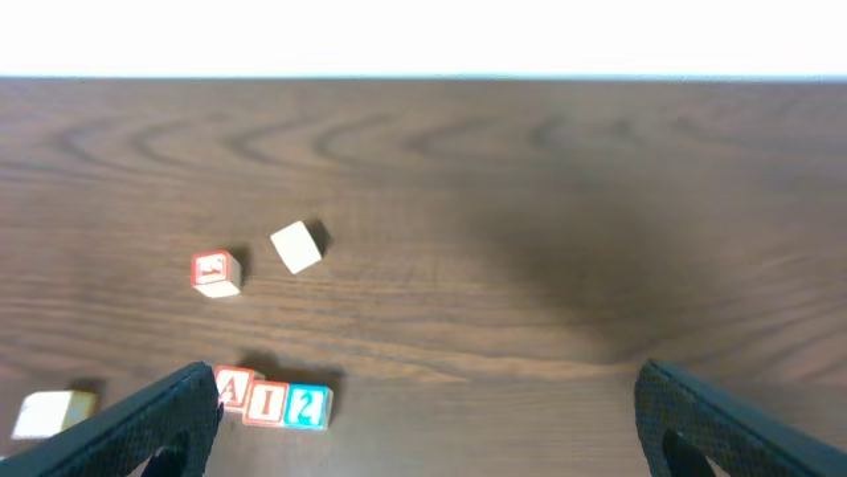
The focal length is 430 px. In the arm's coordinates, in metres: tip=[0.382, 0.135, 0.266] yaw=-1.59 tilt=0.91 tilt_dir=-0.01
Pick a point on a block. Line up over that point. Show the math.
Block: pixel (216, 269)
Where the gripper would land: (425, 441)
Offset right in the picture ≈ -0.182 m
Offset up in the picture ≈ 0.133 m
Picture right, in the arm's axes = (cos(yaw), sin(yaw)) = (cos(-1.59), sin(-1.59)) = (-0.019, -1.000)
Picture up, in the arm's axes = (-sin(yaw), cos(yaw)) = (1.000, -0.019)
Move = offset right * picture right + offset up * picture up = -0.182 * (-0.019, -1.000) + 0.133 * (1.000, -0.019) = (0.136, 0.179) m
Goal = tip + move = (0.382, 0.135) + (0.136, 0.179) = (0.518, 0.314) m
Length of the move = sqrt(0.136^2 + 0.179^2) = 0.225 m
Already lined up (within 0.02 m)? 0.225 >= 0.02, so no
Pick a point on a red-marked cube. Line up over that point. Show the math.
Red-marked cube: pixel (266, 408)
Where the gripper would land: (425, 441)
Offset right in the picture ≈ -0.119 m
Offset up in the picture ≈ 0.020 m
Picture right, in the arm's axes = (cos(yaw), sin(yaw)) = (cos(-1.59), sin(-1.59)) = (-0.019, -1.000)
Picture up, in the arm's axes = (-sin(yaw), cos(yaw)) = (1.000, -0.019)
Move = offset right * picture right + offset up * picture up = -0.119 * (-0.019, -1.000) + 0.020 * (1.000, -0.019) = (0.022, 0.119) m
Goal = tip + move = (0.382, 0.135) + (0.022, 0.119) = (0.404, 0.254) m
Length of the move = sqrt(0.022^2 + 0.119^2) = 0.121 m
Already lined up (within 0.02 m)? 0.121 >= 0.02, so no
